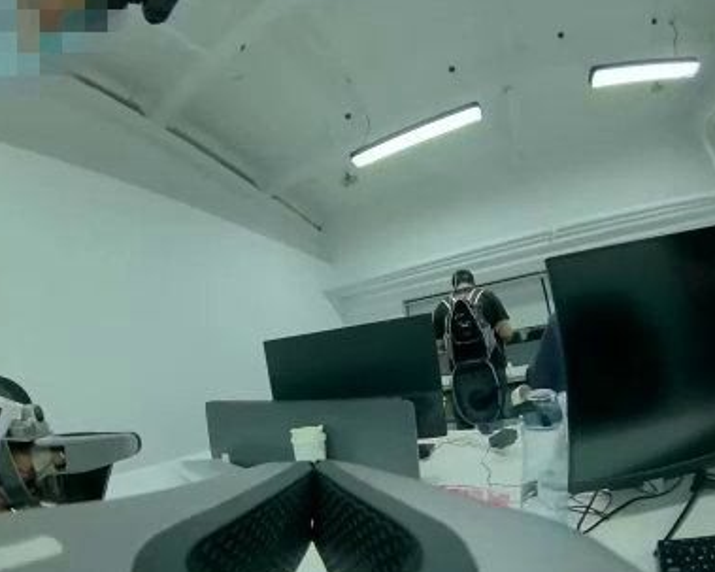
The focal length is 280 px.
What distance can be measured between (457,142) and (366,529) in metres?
3.595

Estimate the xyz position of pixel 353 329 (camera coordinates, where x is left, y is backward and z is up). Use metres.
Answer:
(0.010, -0.879, -0.135)

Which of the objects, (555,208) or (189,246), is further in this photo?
(555,208)

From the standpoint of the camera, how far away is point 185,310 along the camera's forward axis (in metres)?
1.876

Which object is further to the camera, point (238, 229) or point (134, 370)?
point (238, 229)

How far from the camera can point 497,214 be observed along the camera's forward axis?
3142mm

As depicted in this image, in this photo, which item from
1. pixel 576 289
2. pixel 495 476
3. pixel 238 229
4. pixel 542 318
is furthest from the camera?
pixel 542 318

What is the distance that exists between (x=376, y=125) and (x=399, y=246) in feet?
4.843

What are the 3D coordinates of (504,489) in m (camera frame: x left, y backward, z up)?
(-0.360, -0.537, -0.459)

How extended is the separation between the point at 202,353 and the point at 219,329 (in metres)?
0.276

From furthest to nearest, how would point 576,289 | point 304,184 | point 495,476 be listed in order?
point 304,184 → point 495,476 → point 576,289

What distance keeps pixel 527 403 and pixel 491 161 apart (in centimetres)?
357.0

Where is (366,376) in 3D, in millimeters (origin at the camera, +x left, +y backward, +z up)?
(-33, -844, -277)

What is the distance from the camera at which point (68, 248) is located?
122.6 cm

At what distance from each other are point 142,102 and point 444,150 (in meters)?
3.176

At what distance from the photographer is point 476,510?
0.206 feet

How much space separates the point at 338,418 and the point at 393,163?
3243mm

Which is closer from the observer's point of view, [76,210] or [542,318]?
[76,210]

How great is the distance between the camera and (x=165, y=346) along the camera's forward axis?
5.338 ft

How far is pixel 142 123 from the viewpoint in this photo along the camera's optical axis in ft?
6.462

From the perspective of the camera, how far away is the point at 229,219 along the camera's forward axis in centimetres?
266.2

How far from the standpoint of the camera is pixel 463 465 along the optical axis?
0.732m

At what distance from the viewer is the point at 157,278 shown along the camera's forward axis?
68.84 inches
